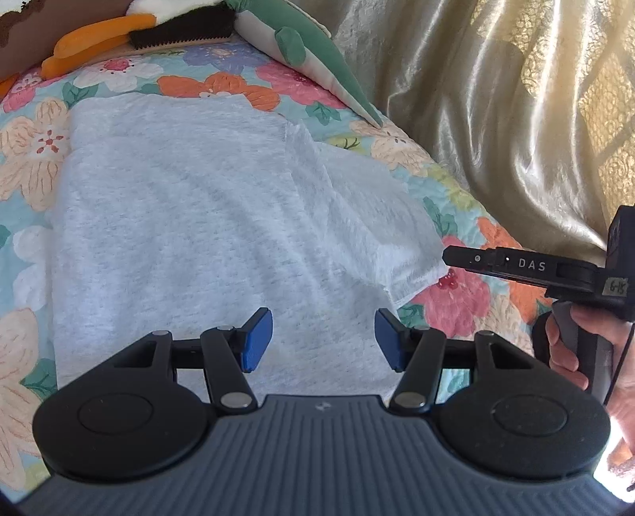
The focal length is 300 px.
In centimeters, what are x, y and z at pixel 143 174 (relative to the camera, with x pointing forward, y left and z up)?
(21.3, 14.9, 6.1)

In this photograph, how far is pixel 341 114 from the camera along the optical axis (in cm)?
41.7

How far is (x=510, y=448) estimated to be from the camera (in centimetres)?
3.9

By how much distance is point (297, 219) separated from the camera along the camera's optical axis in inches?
9.88

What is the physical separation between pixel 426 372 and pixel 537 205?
57.7cm

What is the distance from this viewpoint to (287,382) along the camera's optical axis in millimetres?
184

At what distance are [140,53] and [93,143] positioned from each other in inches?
10.16

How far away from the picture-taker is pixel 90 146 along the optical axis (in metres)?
0.194

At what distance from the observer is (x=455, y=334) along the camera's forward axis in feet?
0.906

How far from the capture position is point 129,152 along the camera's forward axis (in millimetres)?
217

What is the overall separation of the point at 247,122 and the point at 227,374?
0.279 metres

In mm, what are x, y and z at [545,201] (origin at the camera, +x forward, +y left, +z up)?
(462, -447, 93)

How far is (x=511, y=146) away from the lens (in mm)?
474

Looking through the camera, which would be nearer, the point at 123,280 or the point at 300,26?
the point at 123,280

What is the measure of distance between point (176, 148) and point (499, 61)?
0.625 m

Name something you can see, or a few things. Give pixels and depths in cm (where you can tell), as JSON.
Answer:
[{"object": "light grey T-shirt", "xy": [190, 222], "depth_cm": 21.3}, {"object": "floral bedspread", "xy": [35, 158]}]

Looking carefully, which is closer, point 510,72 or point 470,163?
point 510,72

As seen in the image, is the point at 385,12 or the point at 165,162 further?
the point at 385,12
